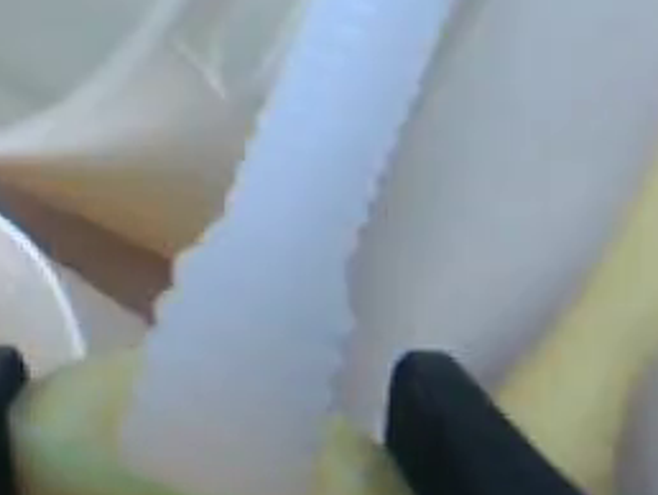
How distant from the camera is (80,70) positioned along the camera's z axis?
44.3 centimetres

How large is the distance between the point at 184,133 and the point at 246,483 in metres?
0.194

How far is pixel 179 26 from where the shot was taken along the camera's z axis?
0.260 metres

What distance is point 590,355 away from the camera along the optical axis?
308 millimetres

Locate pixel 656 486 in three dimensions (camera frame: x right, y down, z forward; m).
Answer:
(0.082, 0.059, 0.340)

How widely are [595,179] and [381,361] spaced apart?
0.263 ft

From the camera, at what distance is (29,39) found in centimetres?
45.4

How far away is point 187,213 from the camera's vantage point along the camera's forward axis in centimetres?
32.0

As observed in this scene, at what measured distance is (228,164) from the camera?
31.1 cm

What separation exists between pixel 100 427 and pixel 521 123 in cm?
29.4

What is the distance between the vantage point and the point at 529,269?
36.7cm

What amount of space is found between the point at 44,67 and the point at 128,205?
163mm

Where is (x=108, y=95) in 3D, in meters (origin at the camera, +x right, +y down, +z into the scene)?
(-0.046, -0.032, 0.260)

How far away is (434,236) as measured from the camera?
1.243 feet

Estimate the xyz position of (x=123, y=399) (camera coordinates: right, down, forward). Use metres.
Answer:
(-0.017, 0.012, 0.104)

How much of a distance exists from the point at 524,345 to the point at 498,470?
26.7cm

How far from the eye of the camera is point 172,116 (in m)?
0.280
